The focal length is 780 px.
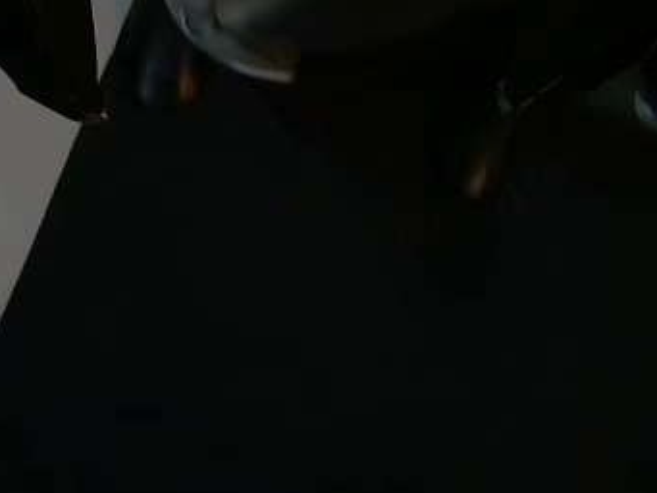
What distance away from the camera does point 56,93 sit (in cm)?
9.0

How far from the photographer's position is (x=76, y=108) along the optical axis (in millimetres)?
95

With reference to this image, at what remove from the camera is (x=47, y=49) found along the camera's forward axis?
0.08 meters

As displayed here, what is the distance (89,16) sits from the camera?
0.09m
